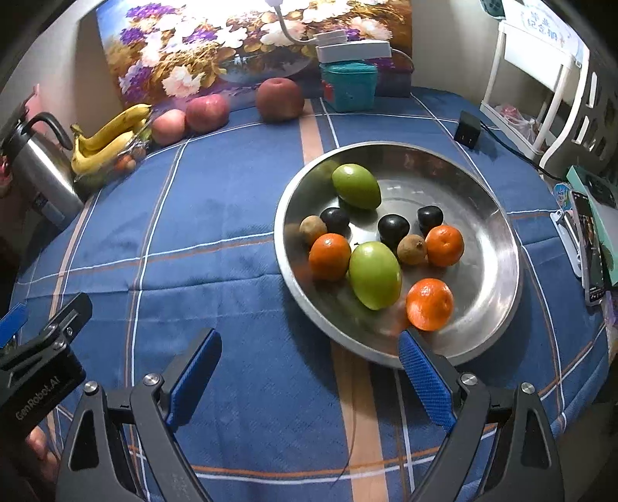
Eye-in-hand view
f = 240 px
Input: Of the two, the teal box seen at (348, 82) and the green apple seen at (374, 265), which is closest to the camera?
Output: The green apple.
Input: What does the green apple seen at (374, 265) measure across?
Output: About 1.5 in.
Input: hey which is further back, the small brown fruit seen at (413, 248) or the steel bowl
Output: The steel bowl.
